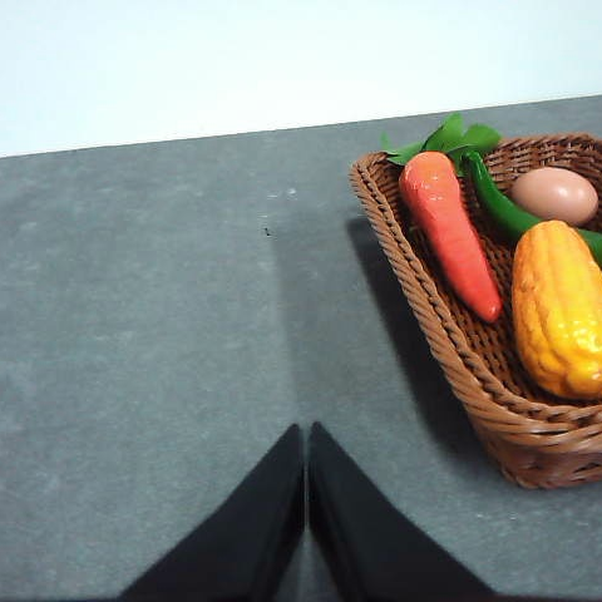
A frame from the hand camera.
Q: Would you say the basket located at column 448, row 339 is farther from the viewer than the carrot located at column 450, row 233, or closer to the viewer?
A: closer
Q: Is the robot's gripper left of the corn located at column 567, row 309 in this frame? Write 1 for yes and 0 for no.
A: 1
Q: Name the horizontal side of the carrot located at column 450, row 233, as seen in the picture, where the gripper is.
A: left
Q: Direction check: does moving the basket located at column 448, row 339 to the corn located at column 567, row 309 mean going left or right in the image?
A: right
Q: To head to the carrot located at column 450, row 233, should the basket located at column 448, row 339 move down or up in the image?
A: up
Q: Would the gripper's fingertips pass the corn located at column 567, row 309 on a forward move of 23 centimetres? Write 1 for yes and 0 for no.
A: 1
